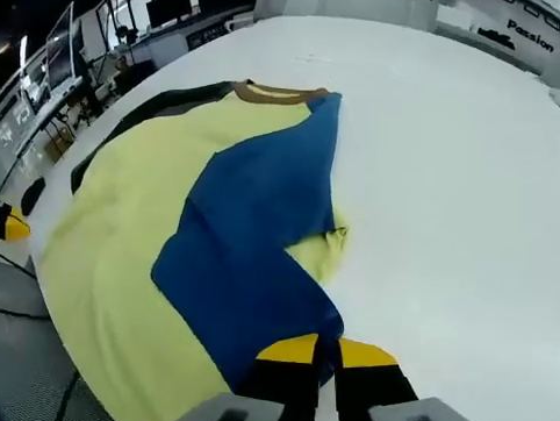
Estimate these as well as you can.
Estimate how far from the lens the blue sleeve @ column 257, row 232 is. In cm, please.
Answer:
Roughly 18.2cm.
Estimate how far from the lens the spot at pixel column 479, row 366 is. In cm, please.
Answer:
Roughly 9.8cm.
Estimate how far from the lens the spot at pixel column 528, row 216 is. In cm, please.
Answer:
Roughly 15.3cm.
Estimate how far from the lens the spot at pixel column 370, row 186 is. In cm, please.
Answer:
Roughly 20.4cm.
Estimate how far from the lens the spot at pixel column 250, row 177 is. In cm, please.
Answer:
Roughly 20.8cm.
